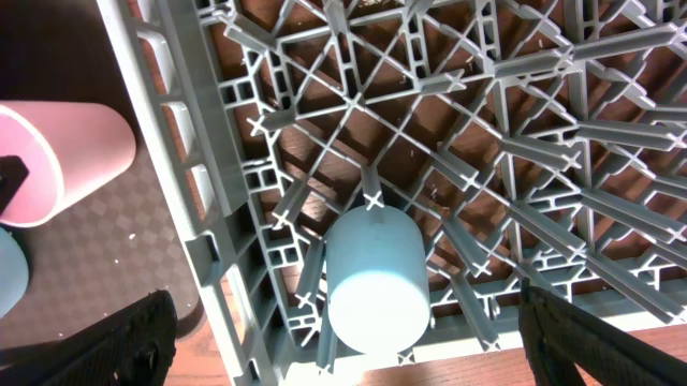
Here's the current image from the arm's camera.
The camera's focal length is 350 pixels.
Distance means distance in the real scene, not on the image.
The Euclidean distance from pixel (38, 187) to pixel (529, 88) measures 33.2 centimetres.
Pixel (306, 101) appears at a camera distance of 26.2 centimetres.
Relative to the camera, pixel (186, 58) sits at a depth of 22.2 centimetres.
